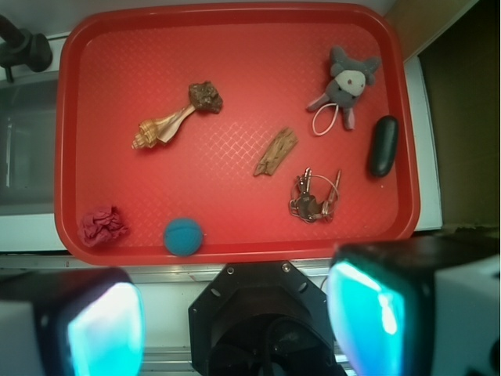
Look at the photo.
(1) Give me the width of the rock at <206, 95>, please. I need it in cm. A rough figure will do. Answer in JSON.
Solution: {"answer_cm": 4}
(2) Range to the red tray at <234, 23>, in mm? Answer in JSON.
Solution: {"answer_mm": 304}
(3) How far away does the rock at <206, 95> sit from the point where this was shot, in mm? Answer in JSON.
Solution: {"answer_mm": 277}
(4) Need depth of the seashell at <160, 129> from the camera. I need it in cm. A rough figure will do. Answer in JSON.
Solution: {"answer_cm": 28}
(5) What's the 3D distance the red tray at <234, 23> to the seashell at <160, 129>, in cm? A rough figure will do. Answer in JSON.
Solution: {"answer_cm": 16}
